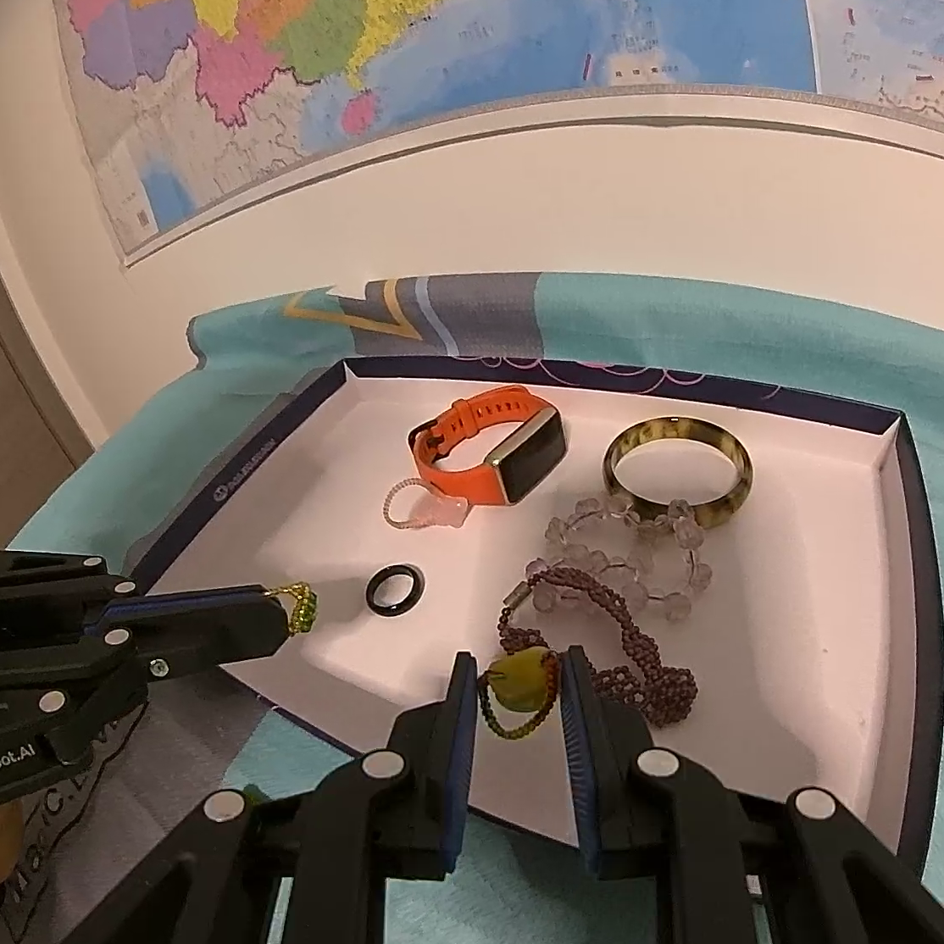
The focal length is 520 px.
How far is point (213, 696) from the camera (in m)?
0.18
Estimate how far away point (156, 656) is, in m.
0.11
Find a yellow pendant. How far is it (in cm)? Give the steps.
Location: (519, 678)
Opposite edges: (519, 652), (519, 712)
Apparent size = 712 − 652 = 60 px
True size ≈ 1.5 cm
Depth = focal length × true size / apparent size = 520 × 1.5 / 60 = 13.0 cm
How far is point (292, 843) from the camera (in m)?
0.07
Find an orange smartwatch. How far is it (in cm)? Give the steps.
Location: (519, 463)
Opposite edges: (418, 473), (562, 427)
Apparent size = √((562 − 418)² + (473 − 427)²) = 151 px
True size ≈ 6.3 cm
Depth = focal length × true size / apparent size = 520 × 6.3 / 151 = 21.7 cm
